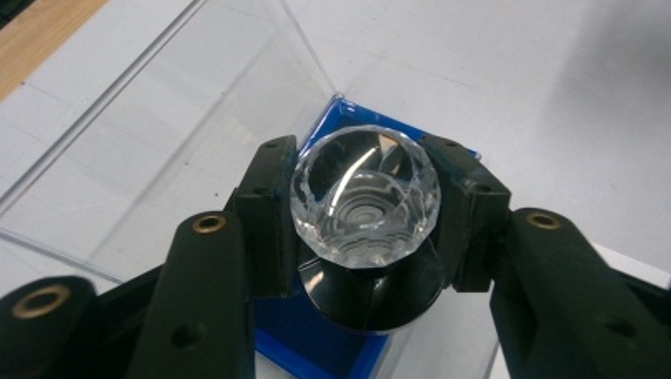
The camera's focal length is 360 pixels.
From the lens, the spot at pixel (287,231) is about 3.4 inches away.
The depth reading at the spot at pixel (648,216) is 6.9 inches.
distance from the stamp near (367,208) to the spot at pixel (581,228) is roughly 5.5 inches
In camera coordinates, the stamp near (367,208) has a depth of 3.8 inches.
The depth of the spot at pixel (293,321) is 6.2 inches.
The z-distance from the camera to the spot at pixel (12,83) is 10.6 inches.
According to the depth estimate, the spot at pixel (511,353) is 2.9 inches from the camera.
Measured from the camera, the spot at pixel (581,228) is 6.9 inches away.
